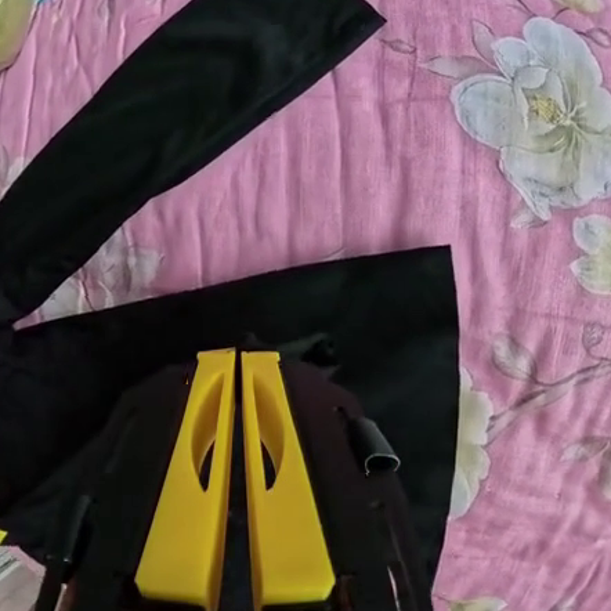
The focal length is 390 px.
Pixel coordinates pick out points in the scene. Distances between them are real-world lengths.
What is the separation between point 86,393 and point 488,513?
1.397 feet

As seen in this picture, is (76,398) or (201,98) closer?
(201,98)

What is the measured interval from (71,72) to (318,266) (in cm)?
35.9

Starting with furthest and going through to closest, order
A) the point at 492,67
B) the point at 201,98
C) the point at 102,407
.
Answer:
the point at 102,407
the point at 201,98
the point at 492,67

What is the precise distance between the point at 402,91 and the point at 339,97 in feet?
0.161

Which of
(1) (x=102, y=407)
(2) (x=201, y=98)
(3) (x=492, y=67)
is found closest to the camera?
(3) (x=492, y=67)

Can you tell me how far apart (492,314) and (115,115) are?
377mm

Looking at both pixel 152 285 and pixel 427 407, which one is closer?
pixel 427 407

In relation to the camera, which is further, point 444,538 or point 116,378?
point 116,378

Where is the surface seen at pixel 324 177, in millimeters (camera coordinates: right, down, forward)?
(16, -100, 296)

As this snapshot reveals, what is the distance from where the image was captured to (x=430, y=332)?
0.928 ft

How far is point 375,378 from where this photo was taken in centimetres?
30.4

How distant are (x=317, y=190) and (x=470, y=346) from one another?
0.551 ft

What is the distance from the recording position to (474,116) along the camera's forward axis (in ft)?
0.850

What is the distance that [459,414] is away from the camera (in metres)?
0.297

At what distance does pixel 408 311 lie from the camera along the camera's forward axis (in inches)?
11.17

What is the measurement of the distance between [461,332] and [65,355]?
15.45 inches

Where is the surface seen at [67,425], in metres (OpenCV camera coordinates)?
(-0.292, 0.144, 0.399)

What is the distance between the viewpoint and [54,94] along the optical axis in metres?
0.353

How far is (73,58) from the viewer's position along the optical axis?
339 mm

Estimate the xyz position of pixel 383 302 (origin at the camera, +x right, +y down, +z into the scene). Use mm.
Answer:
(58, -3, 288)

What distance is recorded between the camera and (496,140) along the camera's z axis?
0.257m

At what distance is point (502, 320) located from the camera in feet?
0.909
